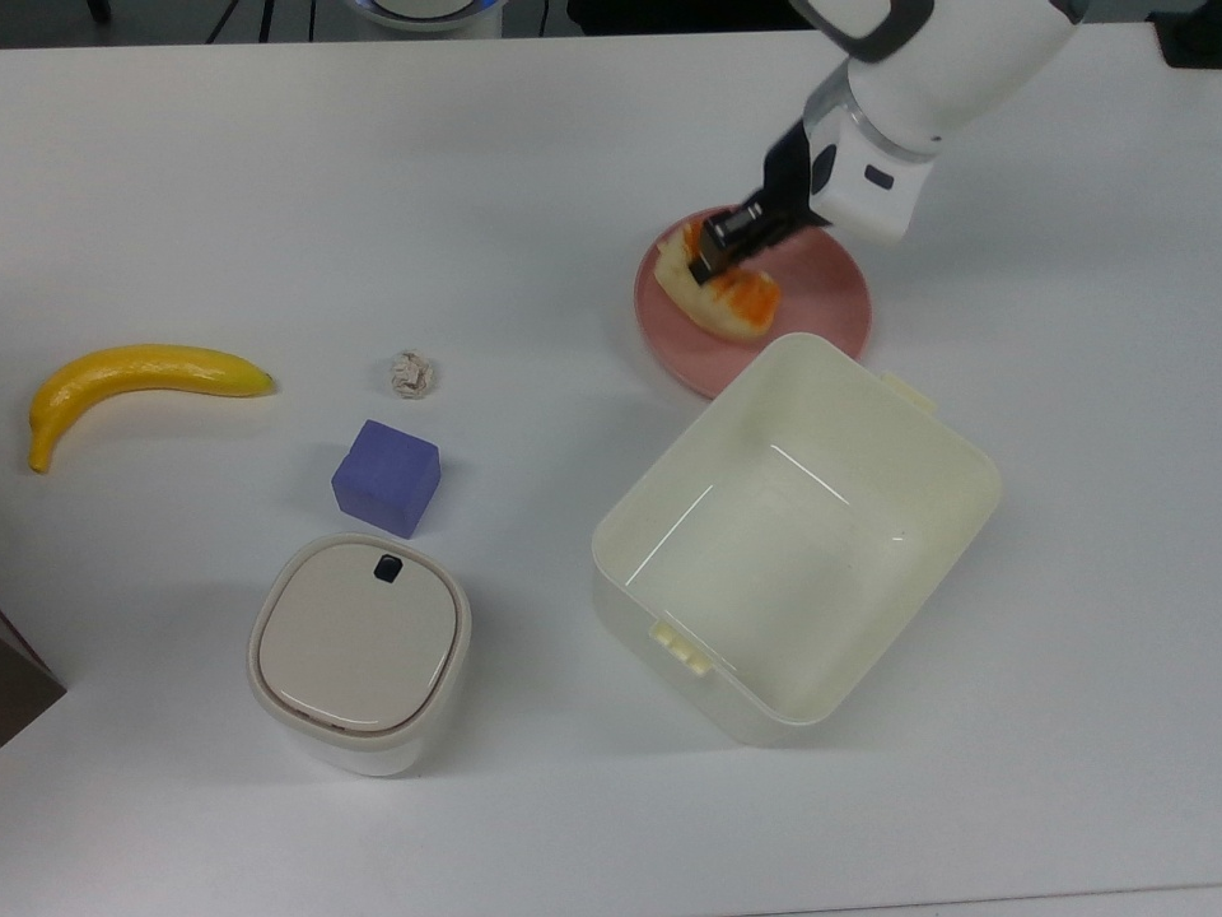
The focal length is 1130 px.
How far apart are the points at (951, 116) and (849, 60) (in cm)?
7.9
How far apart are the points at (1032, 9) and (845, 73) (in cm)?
12.6
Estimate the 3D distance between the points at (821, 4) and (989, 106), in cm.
12.0
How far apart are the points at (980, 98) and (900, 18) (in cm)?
7.0
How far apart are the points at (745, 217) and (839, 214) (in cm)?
11.1
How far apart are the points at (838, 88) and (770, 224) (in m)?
0.127
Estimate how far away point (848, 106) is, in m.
0.727
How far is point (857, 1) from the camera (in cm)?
66.8
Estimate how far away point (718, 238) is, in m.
0.829
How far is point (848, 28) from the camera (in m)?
0.682
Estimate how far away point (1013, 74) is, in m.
0.663
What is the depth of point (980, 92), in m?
0.675
